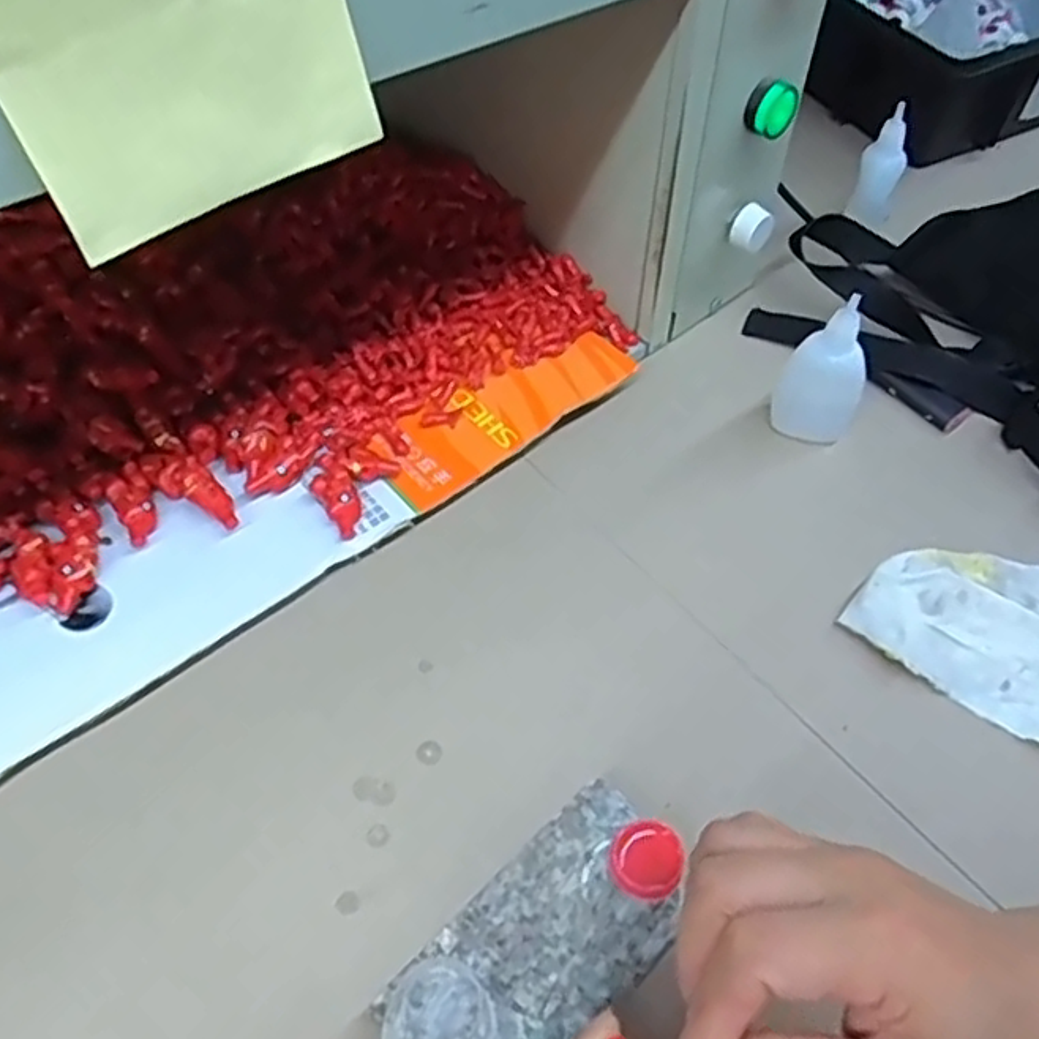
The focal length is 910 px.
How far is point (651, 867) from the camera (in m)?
0.332
